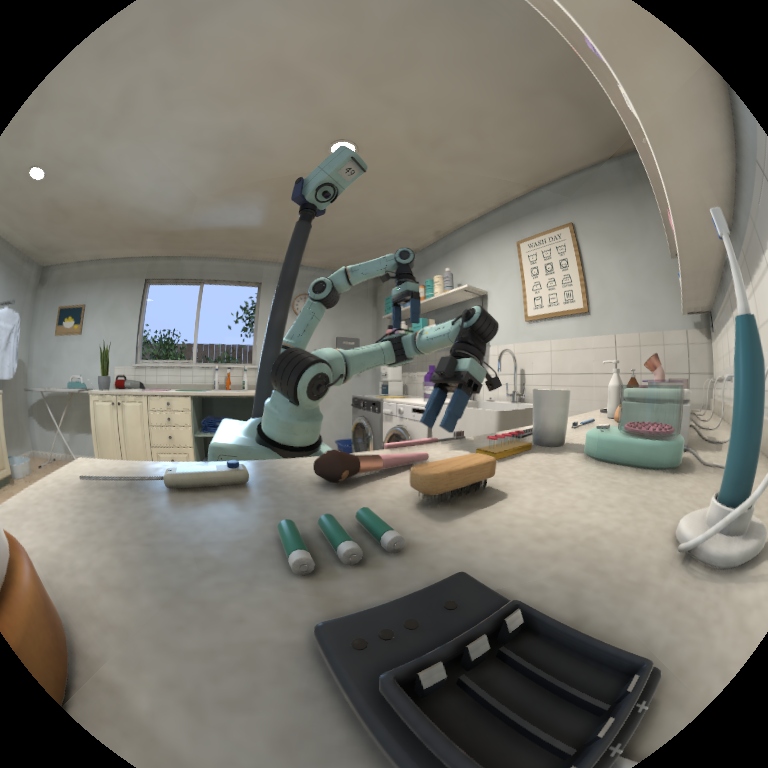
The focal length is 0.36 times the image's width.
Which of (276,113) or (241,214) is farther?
(241,214)

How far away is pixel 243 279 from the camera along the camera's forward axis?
278.6cm

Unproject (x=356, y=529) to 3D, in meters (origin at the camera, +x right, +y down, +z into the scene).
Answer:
(-0.020, 0.108, 0.184)

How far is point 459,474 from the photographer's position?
22.7 cm

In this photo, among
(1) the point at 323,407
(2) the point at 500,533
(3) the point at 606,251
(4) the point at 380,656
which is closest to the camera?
(4) the point at 380,656

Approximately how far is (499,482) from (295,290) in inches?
130.77

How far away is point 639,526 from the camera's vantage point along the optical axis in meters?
0.13

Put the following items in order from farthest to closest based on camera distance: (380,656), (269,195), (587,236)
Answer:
(269,195), (587,236), (380,656)

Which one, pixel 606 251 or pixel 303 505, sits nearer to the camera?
pixel 303 505

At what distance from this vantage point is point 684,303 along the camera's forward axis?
2.023 ft

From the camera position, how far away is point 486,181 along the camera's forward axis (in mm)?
1506

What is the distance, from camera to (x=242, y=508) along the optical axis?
197mm

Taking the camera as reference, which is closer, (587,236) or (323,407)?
(587,236)

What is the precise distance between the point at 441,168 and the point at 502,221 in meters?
0.68

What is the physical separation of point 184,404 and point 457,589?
2.65m

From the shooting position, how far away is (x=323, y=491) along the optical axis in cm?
25.5

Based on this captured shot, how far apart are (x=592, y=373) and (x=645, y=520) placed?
5.028 ft

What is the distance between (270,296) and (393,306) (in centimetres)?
259.4

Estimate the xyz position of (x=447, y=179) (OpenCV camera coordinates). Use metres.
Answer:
(0.452, -1.456, 1.549)

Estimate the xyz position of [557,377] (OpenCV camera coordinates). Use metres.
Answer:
(1.092, -0.041, 1.497)

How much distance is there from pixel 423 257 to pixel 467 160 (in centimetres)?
141.3

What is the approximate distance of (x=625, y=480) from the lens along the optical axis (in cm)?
21.8

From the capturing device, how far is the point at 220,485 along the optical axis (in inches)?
9.35
